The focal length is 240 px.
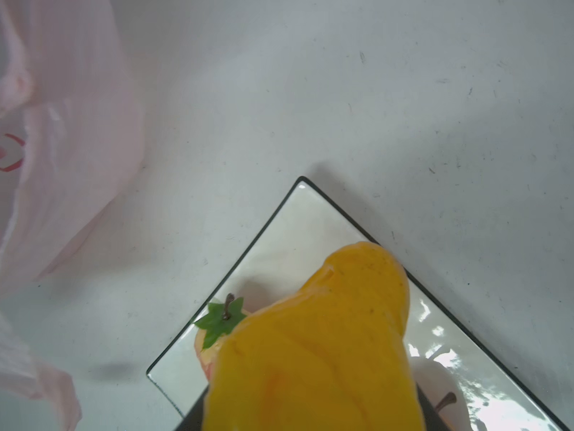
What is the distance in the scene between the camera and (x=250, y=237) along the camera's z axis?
21.2 centimetres

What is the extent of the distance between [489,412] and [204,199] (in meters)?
0.255

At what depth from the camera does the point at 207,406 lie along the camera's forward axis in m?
0.066

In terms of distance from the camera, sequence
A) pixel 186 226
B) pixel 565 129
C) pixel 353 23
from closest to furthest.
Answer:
pixel 565 129, pixel 353 23, pixel 186 226

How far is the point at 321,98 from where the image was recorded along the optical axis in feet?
0.660

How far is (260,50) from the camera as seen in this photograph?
8.87 inches

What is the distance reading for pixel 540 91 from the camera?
15.2 centimetres

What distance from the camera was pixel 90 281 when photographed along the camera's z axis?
0.910 feet

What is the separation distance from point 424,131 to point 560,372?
160 millimetres

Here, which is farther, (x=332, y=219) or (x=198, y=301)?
(x=198, y=301)

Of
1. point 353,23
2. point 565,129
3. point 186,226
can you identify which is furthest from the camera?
point 186,226

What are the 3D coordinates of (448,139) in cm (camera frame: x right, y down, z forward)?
(11.4, -5.0, 16.8)

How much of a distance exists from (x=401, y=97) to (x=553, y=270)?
143 mm

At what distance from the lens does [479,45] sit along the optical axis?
0.166 metres

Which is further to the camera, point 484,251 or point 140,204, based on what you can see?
point 140,204

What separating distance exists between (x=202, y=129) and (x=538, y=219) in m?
0.270

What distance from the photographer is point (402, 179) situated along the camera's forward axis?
176mm

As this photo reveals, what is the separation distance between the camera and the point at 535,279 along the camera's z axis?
5.75 inches

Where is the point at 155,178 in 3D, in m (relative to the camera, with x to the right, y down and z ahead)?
(-0.137, -0.036, 0.255)

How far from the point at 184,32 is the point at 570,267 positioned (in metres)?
0.370

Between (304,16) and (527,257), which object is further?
(304,16)

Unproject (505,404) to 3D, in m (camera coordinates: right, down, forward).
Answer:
(0.133, 0.108, 0.143)

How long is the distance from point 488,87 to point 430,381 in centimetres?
18.9
